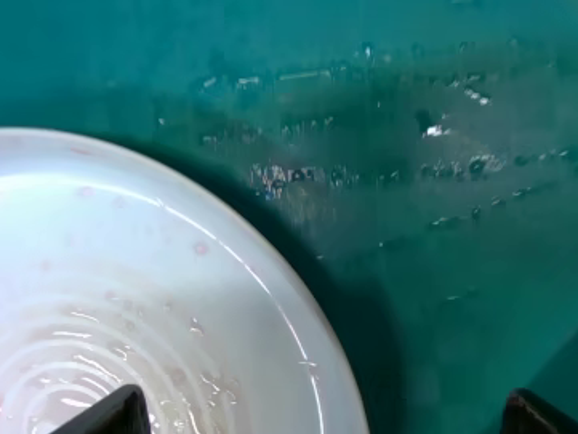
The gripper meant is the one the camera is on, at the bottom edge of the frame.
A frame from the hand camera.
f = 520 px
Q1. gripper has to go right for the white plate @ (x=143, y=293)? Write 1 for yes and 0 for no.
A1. 0

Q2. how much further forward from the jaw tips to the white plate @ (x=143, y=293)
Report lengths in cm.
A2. About 6.1 centimeters, forward only.

